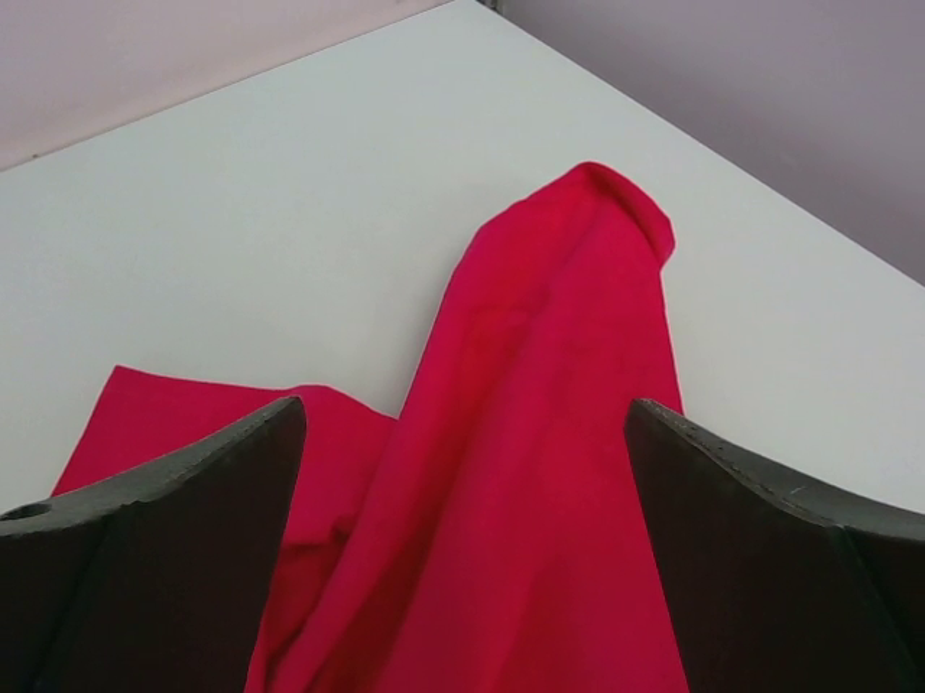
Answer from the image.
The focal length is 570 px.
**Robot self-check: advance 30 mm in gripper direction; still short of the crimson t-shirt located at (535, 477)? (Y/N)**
Y

